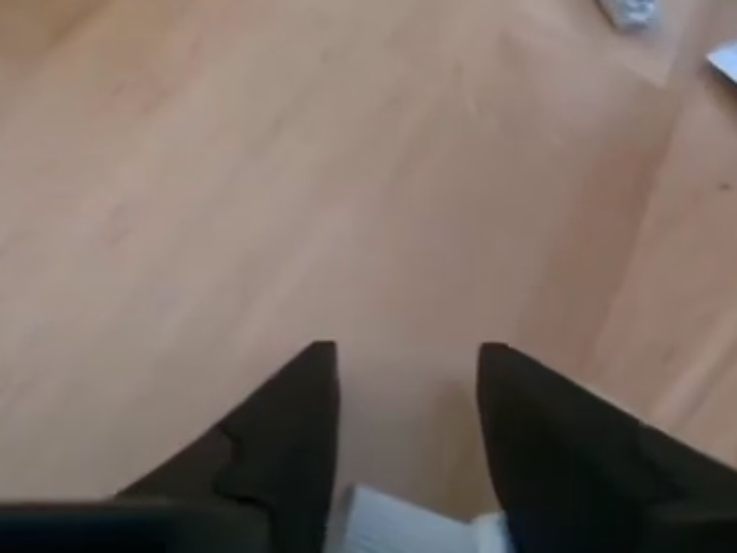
- At what distance from the camera does the spot at (123, 213) appear? Reply in plain English.
- It's about 11.4 centimeters away.
- Give me the range from the camera to the spot at (348, 274). Reply in plain English.
- It's roughly 11.8 centimeters from the lens.
- What's the distance between the spot at (254, 339) and the spot at (54, 545)? Reply in plain English.
- Approximately 7.6 centimeters.
- Looking at this photo, what's the depth of the spot at (689, 456)? Reply in plain English.
- 6.8 centimeters or so.
- What is the direct line distance between the spot at (313, 52) and the spot at (348, 274)? Reply in plain English.
- approx 5.0 centimeters
- Depth to the spot at (313, 52), please. Reply in plain English.
- 13.6 centimeters from the camera.
